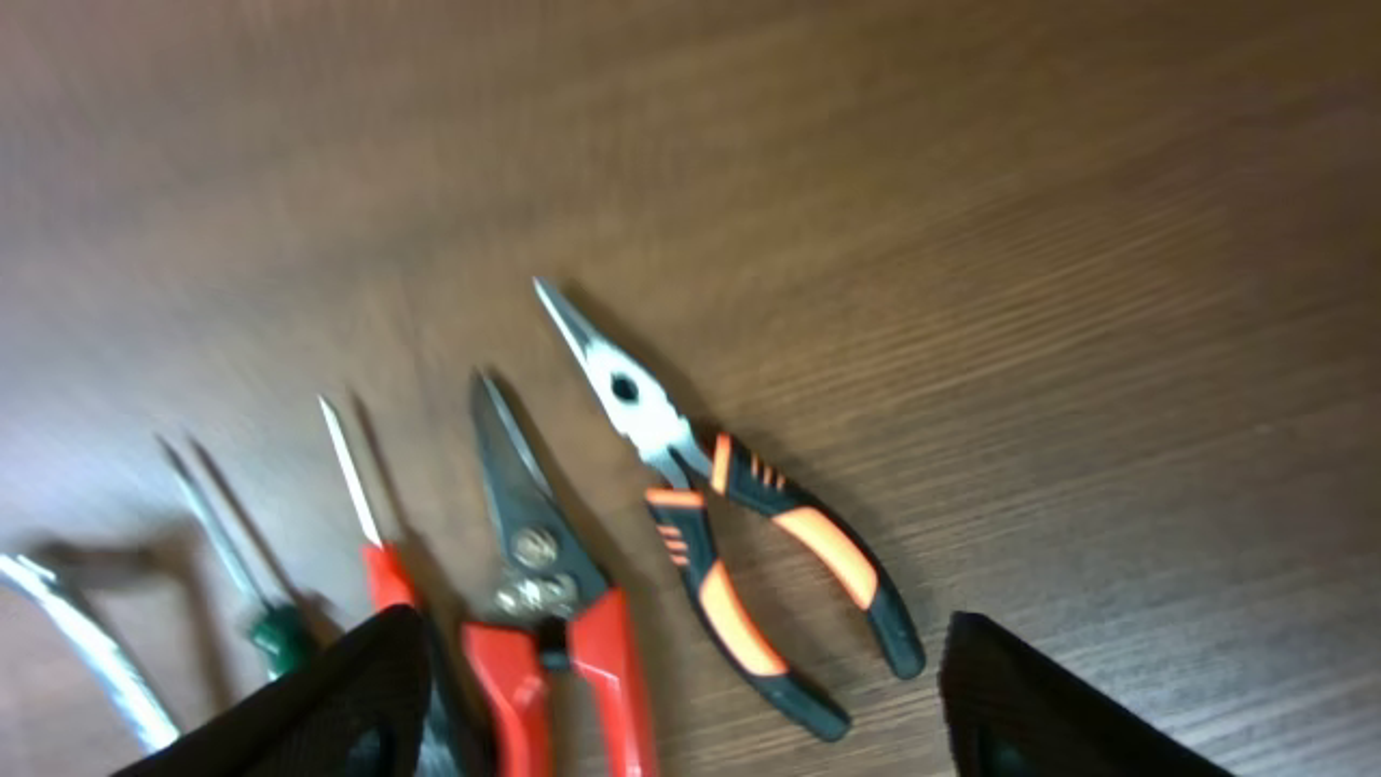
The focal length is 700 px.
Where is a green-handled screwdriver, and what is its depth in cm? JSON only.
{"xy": [281, 635], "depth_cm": 21.4}
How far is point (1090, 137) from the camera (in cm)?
22.9
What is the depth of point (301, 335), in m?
0.234
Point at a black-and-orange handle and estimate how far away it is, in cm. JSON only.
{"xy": [745, 478], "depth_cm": 20.8}
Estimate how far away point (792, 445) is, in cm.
22.5
